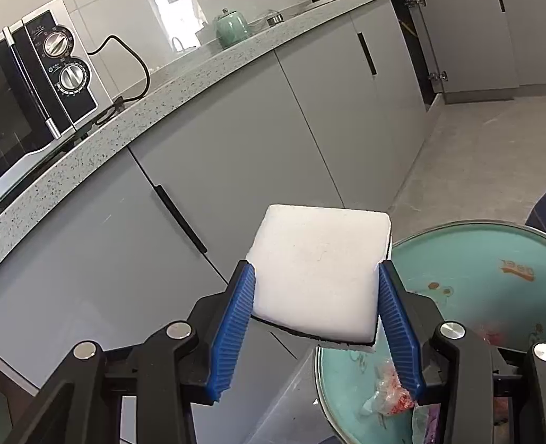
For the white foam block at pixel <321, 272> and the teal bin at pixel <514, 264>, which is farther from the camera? teal bin
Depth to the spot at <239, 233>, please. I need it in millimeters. 647
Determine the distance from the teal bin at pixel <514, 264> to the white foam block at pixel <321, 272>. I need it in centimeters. 23
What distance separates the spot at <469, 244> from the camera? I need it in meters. 0.26
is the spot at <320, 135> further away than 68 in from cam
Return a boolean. False
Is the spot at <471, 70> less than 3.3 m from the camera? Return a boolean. True
